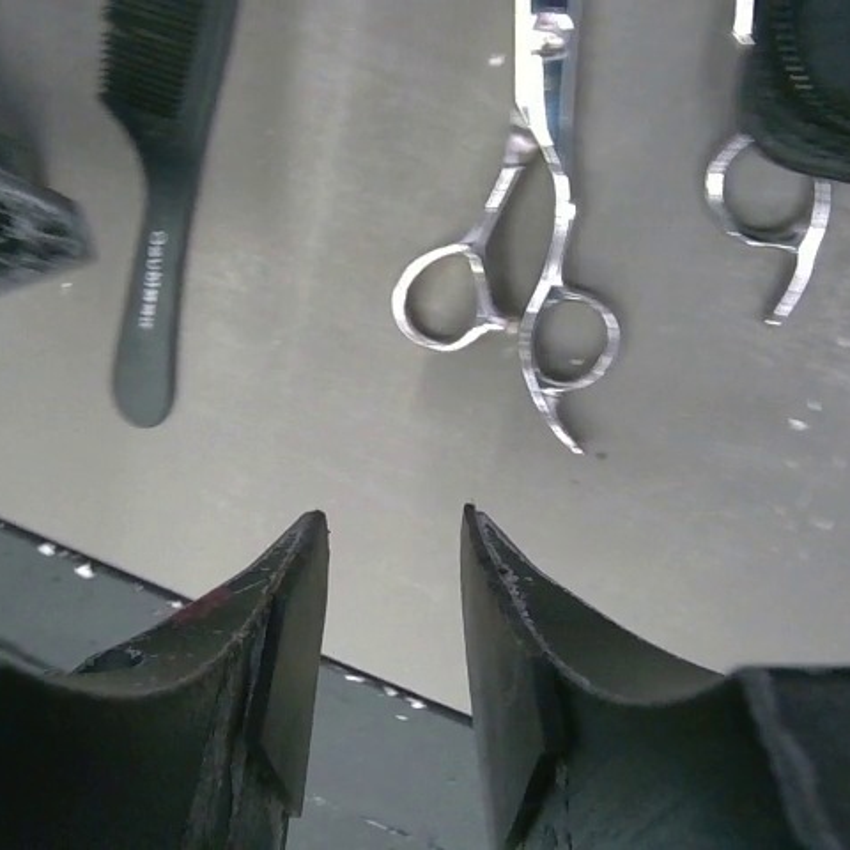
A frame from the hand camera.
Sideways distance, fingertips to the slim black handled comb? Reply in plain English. With respect to the gripper tips, the lateral displacement of the slim black handled comb is 5.8 cm to the left.
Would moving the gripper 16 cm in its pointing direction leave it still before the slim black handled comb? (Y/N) N
